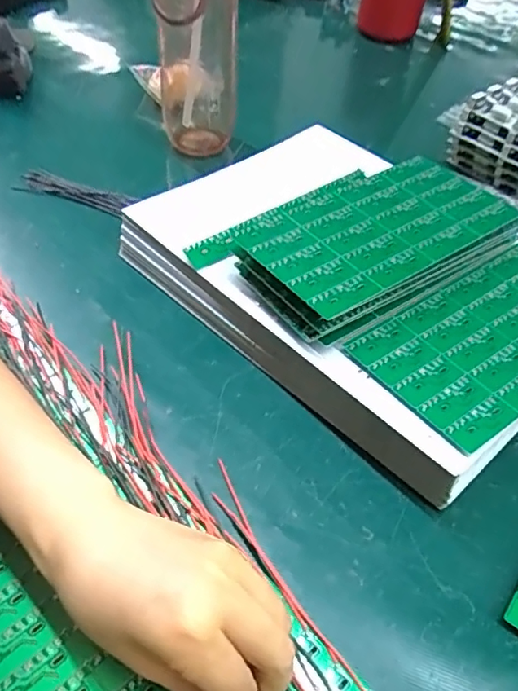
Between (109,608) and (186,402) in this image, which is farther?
(186,402)

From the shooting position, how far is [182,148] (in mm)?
578

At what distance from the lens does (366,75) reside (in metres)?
0.80

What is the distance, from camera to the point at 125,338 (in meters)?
0.37

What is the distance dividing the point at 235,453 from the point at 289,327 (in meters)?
0.09

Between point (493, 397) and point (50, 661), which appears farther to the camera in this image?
point (493, 397)

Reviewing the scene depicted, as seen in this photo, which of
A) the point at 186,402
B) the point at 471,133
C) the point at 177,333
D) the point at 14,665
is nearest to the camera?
the point at 14,665

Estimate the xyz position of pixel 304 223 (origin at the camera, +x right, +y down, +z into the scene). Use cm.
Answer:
(3.1, -8.3, 38.6)

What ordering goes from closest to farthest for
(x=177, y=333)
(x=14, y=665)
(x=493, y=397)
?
(x=14, y=665) → (x=493, y=397) → (x=177, y=333)

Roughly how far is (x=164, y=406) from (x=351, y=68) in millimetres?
684

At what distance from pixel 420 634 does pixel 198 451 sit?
16.5 cm

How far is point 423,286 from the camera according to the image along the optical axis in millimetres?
377

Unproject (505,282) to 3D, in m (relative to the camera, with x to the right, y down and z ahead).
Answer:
(0.175, -0.042, 0.393)

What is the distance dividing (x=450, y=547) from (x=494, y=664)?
6.4 centimetres

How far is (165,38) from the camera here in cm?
58.6

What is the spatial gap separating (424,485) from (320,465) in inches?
2.50

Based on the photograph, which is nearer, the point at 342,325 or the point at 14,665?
the point at 14,665

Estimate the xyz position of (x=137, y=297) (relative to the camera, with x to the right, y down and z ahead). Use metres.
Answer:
(-0.100, -0.037, 0.429)

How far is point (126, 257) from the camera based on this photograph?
0.45 meters

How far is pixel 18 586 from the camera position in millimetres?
254

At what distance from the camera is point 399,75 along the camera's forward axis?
75.3 cm

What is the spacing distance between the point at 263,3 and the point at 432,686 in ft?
3.02

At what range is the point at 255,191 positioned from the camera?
59.4 centimetres
